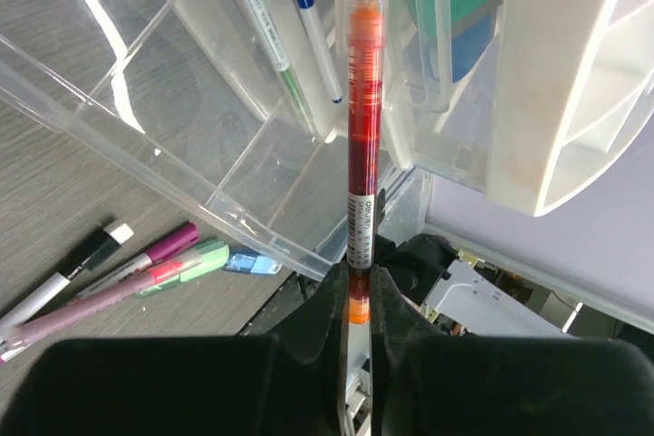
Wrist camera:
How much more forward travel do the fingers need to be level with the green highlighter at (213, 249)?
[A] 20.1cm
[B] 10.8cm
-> B
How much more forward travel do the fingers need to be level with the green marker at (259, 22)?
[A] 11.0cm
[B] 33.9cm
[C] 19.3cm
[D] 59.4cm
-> A
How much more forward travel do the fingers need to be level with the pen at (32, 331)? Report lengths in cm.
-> 0.9cm
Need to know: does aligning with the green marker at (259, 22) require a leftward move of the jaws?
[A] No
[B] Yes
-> B
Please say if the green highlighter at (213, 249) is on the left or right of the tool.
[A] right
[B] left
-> B
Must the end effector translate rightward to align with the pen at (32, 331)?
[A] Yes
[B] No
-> B
